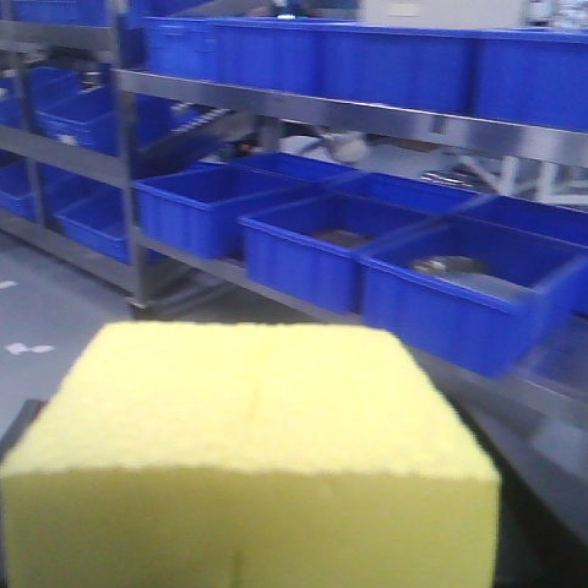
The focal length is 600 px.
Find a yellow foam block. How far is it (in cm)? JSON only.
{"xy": [244, 418], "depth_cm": 8.1}
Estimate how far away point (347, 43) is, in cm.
138.4
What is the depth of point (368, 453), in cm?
7.5
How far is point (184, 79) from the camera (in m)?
1.67
